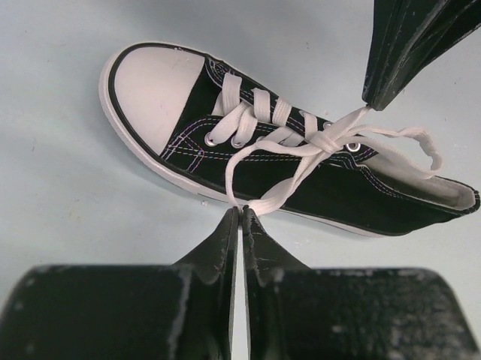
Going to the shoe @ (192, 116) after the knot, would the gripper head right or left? left
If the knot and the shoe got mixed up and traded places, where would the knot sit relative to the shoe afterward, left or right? left
